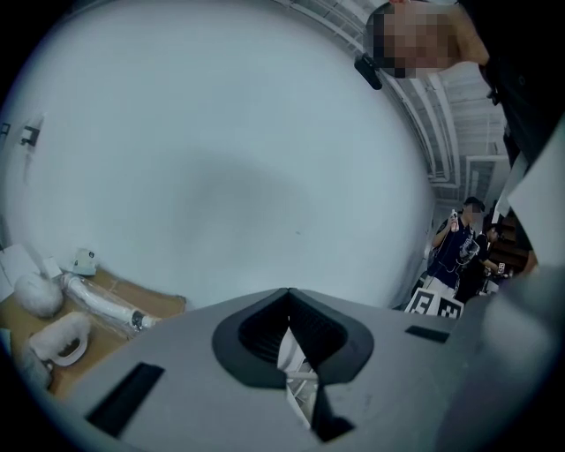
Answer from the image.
the depth at the spot at pixel 214,288 in cm? Answer in a sentence.
Looking through the camera, the spot at pixel 214,288 is about 47.4 centimetres away.
Report the point-to-point distance between the spot at pixel 280,267 and the spot at pixel 238,274. [cm] Answer in a sentence.
A straight line from the spot at pixel 280,267 to the spot at pixel 238,274 would be 18.4 centimetres long.
Along the viewing direction, how far away is the spot at pixel 280,267 in cm? Answer in a sentence.
From the viewpoint of this photo, the spot at pixel 280,267 is 58.6 centimetres away.
Am I right that the spot at pixel 218,157 is closer to the camera than the spot at pixel 238,274, or not? (Y/N)
Y
